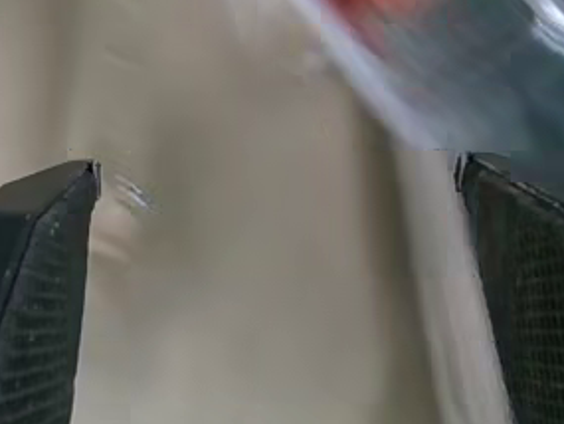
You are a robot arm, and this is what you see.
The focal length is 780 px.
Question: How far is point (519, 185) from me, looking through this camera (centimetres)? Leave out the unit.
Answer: 8.9

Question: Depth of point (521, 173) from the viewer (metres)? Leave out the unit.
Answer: 0.092

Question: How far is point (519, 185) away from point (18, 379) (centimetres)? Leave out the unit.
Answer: 5.6

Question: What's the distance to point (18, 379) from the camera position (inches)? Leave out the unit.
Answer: 2.7

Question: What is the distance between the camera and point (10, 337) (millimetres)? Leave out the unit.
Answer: 68

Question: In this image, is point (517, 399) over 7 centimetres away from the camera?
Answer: yes

